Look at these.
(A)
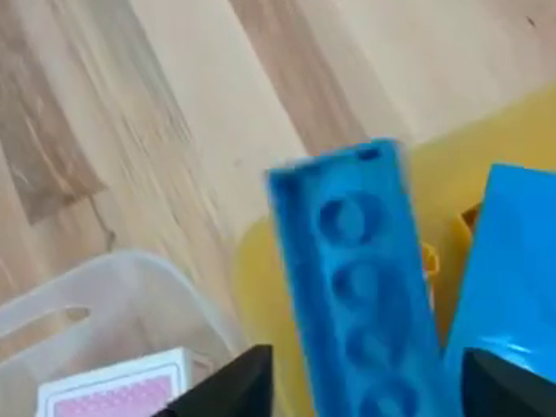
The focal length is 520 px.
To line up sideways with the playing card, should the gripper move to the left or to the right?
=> left
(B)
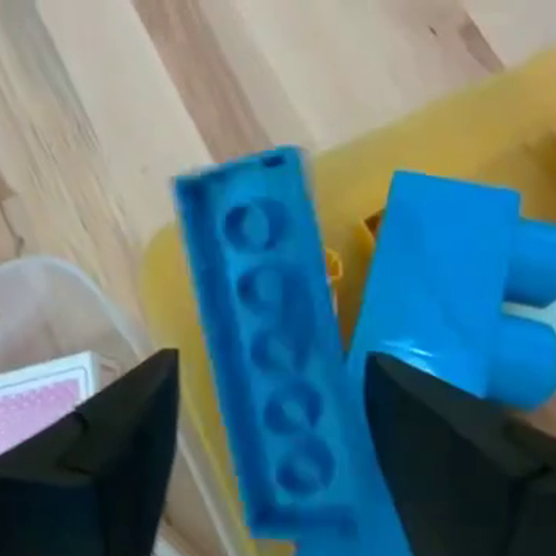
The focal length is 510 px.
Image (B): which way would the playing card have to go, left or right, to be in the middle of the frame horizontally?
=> right
